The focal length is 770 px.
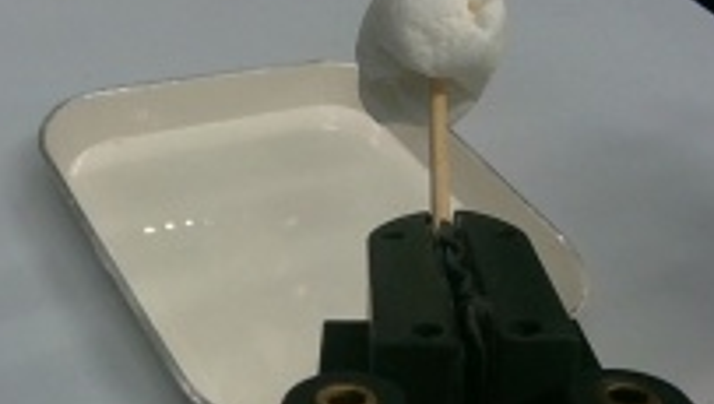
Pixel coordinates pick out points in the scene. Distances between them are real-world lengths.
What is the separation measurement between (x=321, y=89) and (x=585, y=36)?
0.21 m

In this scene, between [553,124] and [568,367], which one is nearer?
[568,367]

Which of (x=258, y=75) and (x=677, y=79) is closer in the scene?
(x=258, y=75)

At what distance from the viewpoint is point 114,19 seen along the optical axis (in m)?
0.34

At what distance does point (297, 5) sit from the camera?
0.40 meters

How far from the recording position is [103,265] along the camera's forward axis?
219 millimetres

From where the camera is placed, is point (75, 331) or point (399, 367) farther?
point (75, 331)

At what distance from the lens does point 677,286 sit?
302mm

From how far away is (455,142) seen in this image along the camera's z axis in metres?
0.30

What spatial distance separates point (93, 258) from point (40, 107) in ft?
0.26

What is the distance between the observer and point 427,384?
77 millimetres

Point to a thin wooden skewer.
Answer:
(437, 156)

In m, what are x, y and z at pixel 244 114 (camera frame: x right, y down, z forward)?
(-0.045, -0.035, 0.309)

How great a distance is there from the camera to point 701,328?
0.937 feet

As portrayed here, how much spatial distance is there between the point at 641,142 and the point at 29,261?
11.36 inches

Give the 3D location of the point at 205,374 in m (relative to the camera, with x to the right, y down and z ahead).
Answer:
(-0.043, 0.049, 0.214)

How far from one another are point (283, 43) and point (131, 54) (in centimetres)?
7.2

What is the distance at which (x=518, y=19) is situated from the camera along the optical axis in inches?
17.86
